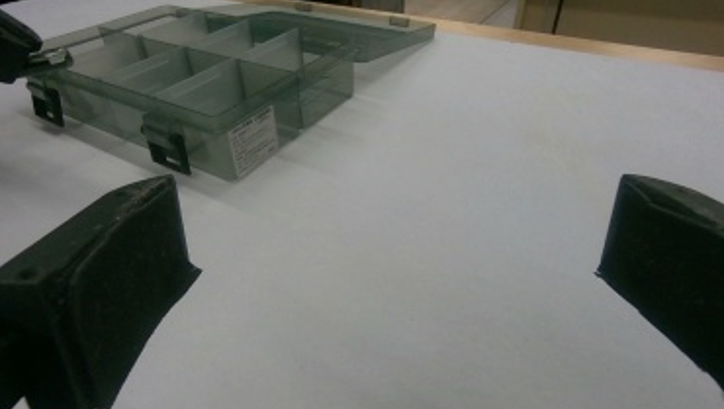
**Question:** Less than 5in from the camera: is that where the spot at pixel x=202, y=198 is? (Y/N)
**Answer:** N.

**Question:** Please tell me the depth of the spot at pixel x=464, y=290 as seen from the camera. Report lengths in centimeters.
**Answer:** 17.3

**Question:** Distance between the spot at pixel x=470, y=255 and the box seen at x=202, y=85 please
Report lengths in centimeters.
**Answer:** 17.8

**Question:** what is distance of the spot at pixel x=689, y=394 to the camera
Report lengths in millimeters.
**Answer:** 137

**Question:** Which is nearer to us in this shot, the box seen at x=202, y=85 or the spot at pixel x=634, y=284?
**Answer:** spot at pixel x=634, y=284

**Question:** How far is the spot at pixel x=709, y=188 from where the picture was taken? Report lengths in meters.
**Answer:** 0.217

